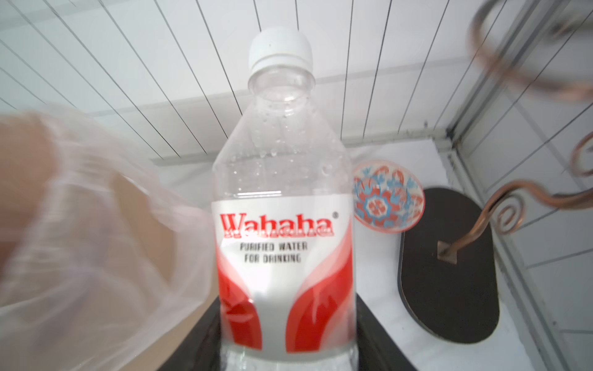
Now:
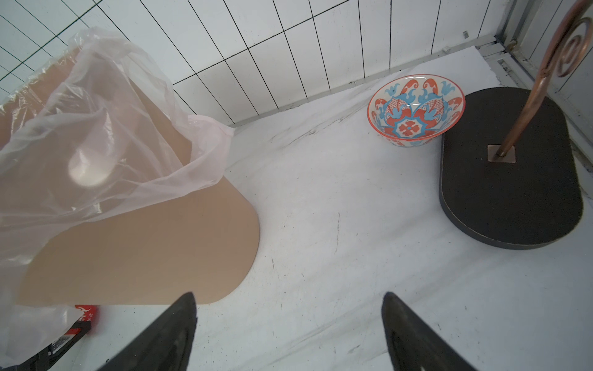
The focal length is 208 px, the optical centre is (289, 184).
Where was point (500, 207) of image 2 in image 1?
[443, 303]
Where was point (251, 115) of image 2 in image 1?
hidden
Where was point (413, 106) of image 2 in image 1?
[382, 186]
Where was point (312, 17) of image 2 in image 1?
hidden
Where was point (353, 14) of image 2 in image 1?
[340, 90]
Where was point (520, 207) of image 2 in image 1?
[457, 306]
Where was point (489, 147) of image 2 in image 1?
[439, 243]
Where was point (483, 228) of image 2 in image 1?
[429, 322]
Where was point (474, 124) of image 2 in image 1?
[429, 217]
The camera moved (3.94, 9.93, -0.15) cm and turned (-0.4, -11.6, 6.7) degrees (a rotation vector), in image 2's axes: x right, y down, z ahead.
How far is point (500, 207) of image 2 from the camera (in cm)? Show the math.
Match in image 1: (443, 303)
Lens distortion: small, but non-square pixels can throw off triangulation
Depth by eye: about 24.2 cm
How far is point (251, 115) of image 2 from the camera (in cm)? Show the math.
Match in image 1: hidden, so can't triangulate
Depth by eye: about 54.3 cm
